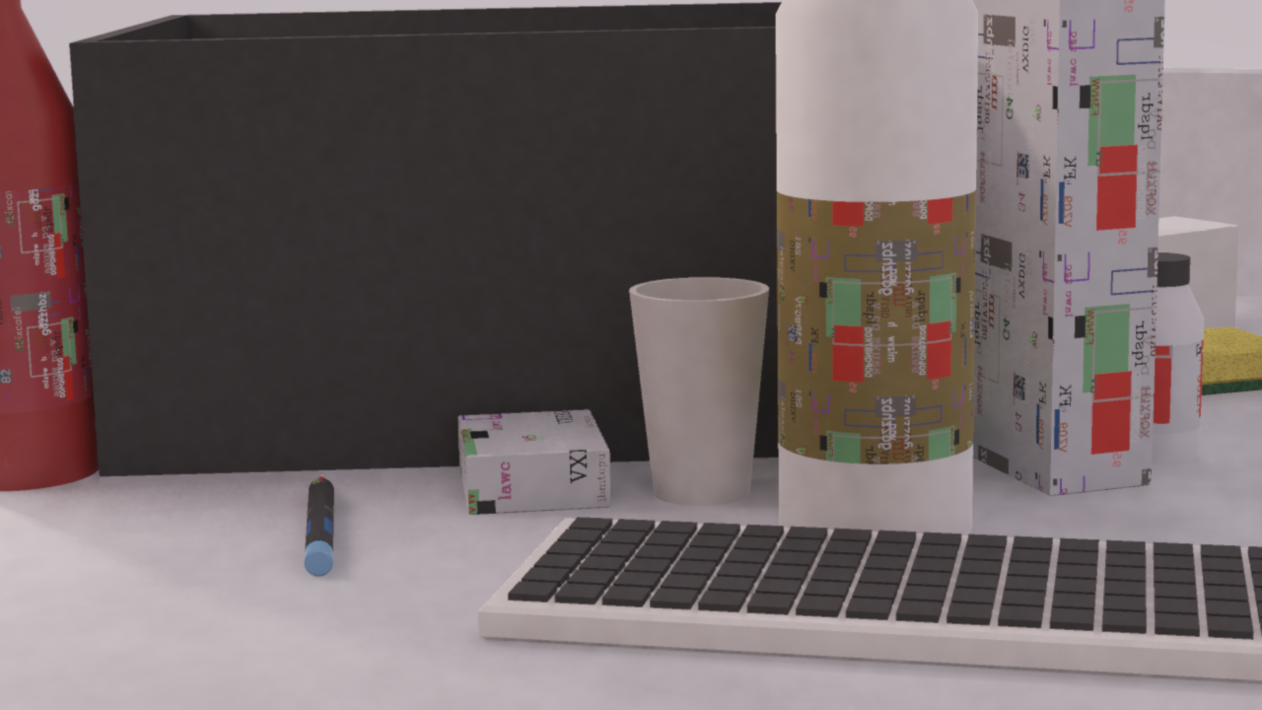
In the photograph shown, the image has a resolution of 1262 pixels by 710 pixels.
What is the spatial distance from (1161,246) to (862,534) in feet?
1.74

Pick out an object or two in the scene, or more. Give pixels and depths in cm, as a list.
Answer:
- cup (700, 384): 102.1 cm

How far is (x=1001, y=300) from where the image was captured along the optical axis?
1.07m

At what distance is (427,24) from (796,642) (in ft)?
2.14

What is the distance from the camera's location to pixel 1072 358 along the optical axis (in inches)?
40.65

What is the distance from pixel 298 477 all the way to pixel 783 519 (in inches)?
10.43

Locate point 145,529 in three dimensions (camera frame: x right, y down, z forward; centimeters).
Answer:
(-22.7, 8.1, 101.9)

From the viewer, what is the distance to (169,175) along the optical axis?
1.09 m

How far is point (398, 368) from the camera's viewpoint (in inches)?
43.73

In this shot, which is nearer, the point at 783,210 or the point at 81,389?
the point at 783,210

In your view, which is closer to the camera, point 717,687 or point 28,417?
point 717,687

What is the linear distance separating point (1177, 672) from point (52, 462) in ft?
1.90

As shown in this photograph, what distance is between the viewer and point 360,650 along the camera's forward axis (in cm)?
84.4

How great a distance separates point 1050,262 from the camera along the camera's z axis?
1.02 m

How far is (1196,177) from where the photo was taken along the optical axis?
270.7 centimetres

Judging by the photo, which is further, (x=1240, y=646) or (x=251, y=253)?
(x=251, y=253)

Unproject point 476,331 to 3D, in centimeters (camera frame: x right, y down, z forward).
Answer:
(-7.8, -1.2, 110.8)

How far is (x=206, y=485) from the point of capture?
1094 millimetres
